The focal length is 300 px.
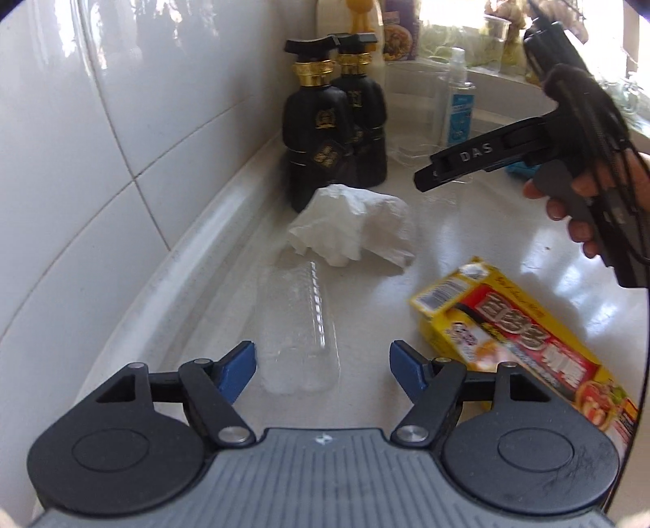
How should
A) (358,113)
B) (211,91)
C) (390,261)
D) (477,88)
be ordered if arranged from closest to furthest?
(211,91)
(390,261)
(358,113)
(477,88)

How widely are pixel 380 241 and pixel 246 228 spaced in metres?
0.10

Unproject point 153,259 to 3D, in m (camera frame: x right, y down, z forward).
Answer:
(-0.091, -0.008, 0.142)

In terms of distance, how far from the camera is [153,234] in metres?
0.14

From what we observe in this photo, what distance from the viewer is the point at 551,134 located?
12.6 centimetres

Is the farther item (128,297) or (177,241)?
(177,241)

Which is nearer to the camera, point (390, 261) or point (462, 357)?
point (462, 357)

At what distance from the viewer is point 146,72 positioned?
104mm

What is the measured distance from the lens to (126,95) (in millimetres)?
99

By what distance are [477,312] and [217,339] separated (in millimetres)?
157

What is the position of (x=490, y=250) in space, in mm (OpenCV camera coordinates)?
(139, -20, 219)

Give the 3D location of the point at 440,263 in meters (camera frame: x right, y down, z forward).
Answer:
(0.089, -0.008, 0.213)

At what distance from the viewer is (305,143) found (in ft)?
0.71

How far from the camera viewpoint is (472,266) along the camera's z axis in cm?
18.1

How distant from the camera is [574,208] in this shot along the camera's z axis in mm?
156

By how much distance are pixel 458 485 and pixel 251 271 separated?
7.52 inches

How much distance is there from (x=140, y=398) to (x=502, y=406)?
0.10 metres

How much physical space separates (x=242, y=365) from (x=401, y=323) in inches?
4.15

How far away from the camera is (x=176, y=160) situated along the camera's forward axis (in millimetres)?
146

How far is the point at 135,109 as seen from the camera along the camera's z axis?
0.11m

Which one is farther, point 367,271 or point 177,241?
point 367,271

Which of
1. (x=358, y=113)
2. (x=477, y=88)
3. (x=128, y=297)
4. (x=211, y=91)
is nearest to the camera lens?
(x=128, y=297)

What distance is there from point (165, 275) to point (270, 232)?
10.7 cm
